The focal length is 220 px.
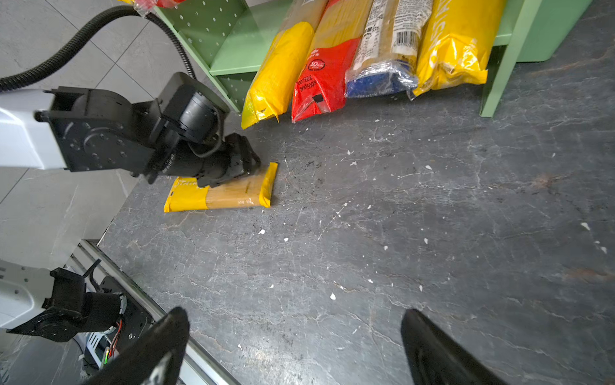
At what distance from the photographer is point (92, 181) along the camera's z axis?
594 mm

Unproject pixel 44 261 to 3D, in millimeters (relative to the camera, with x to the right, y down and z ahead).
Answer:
(-697, 171, 540)

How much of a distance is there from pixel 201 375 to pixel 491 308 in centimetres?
39.5

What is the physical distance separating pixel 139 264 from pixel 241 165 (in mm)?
345

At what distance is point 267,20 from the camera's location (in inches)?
17.66

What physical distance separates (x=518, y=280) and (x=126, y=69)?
94.0 centimetres

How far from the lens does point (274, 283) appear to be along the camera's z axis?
0.345 m

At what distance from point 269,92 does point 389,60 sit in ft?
0.491

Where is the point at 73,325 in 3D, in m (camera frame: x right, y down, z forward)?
(-0.392, 0.208, 0.345)

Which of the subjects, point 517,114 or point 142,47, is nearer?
point 517,114

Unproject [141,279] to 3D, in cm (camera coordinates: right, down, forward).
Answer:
(-35.6, 17.3, 45.0)

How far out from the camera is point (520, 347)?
0.232m

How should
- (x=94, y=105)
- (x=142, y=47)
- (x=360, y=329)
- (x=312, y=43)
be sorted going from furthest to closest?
(x=142, y=47)
(x=312, y=43)
(x=360, y=329)
(x=94, y=105)

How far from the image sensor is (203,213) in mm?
465

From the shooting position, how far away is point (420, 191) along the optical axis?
0.327 metres

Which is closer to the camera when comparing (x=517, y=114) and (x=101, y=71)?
(x=517, y=114)

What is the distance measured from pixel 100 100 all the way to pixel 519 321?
48.9 centimetres

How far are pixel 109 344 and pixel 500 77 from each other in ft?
2.460

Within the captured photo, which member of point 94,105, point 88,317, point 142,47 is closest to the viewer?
point 94,105

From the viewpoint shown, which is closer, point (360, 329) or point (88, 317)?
point (360, 329)

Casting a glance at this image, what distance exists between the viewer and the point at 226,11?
1.561 feet

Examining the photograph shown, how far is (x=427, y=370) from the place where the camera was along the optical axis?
0.267ft

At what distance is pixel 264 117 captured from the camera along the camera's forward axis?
0.306 m
